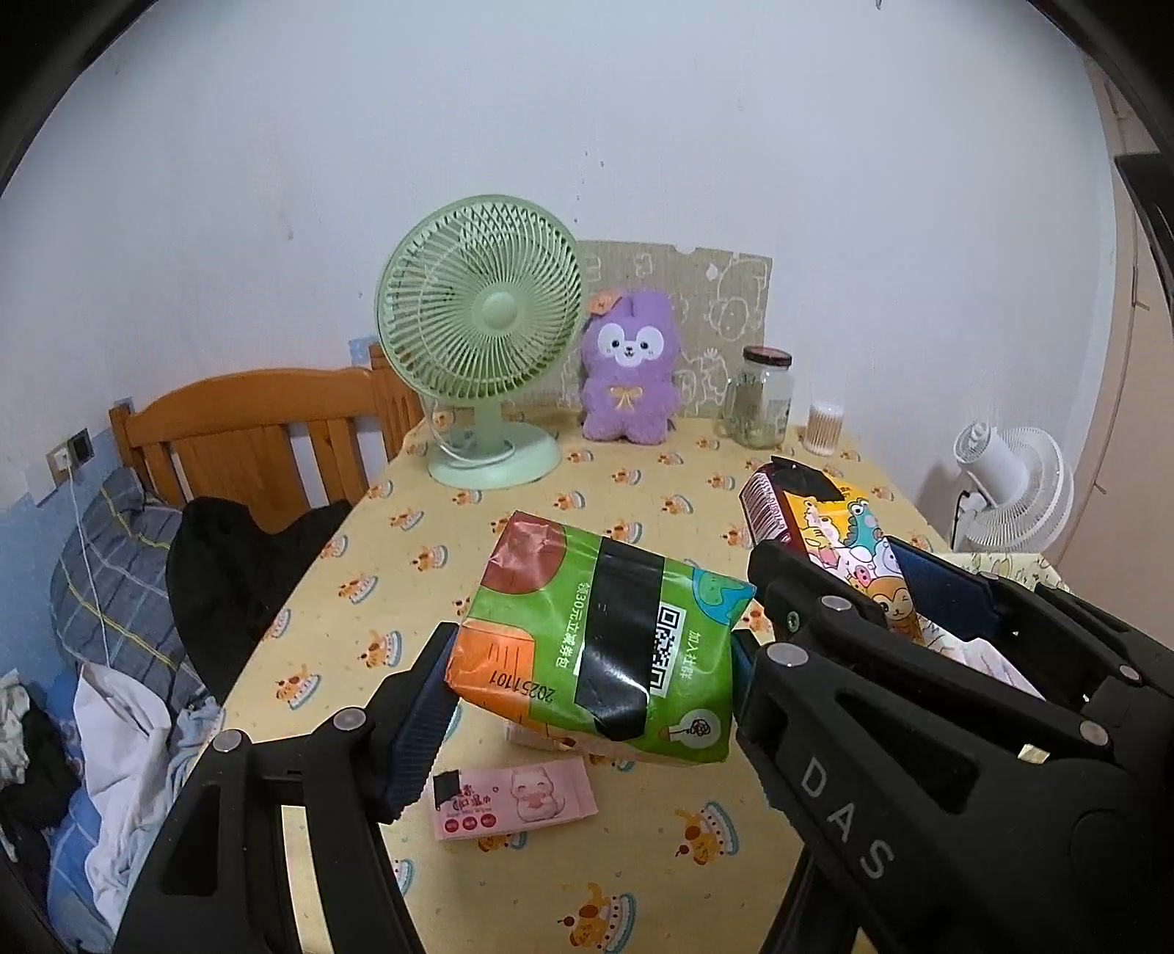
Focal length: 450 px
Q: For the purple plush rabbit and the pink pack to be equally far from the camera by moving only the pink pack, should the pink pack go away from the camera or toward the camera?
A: Away from the camera
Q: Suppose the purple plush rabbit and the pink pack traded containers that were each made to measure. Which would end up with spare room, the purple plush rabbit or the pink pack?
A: The pink pack
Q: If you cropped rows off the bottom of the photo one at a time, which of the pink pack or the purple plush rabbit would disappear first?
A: The pink pack
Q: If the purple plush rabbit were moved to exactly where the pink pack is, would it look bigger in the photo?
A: Yes
